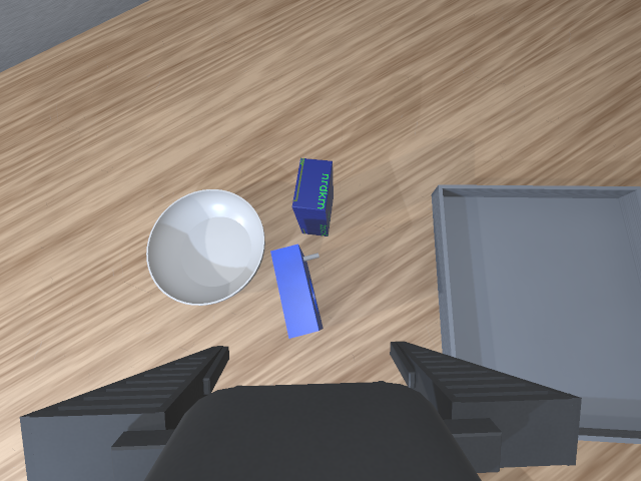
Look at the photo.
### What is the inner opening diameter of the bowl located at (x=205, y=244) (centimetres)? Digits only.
14

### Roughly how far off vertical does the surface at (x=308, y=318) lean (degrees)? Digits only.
90

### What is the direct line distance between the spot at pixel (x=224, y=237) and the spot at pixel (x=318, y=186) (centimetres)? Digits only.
16

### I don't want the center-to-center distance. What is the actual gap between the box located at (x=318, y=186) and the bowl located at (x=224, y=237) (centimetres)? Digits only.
4

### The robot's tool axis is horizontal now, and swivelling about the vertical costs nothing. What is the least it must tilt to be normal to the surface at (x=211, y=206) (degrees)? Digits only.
47

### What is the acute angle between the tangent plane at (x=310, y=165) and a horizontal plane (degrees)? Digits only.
0

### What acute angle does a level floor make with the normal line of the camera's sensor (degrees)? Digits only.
74

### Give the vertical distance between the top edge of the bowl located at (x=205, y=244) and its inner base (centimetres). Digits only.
3

